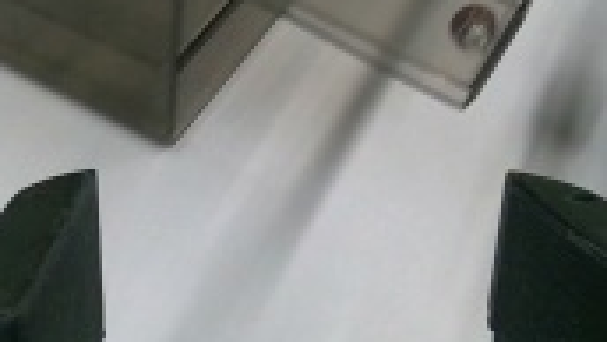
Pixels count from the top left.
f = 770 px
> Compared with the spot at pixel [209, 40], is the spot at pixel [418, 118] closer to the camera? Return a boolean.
False
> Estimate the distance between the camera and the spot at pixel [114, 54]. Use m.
0.227
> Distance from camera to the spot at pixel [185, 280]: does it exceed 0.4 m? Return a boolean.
False
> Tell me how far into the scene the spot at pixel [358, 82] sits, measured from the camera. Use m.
0.283
